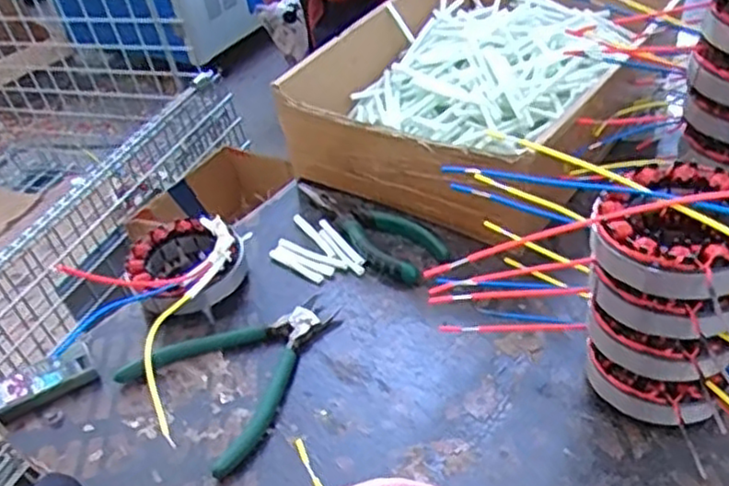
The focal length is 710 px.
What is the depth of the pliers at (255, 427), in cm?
47.9
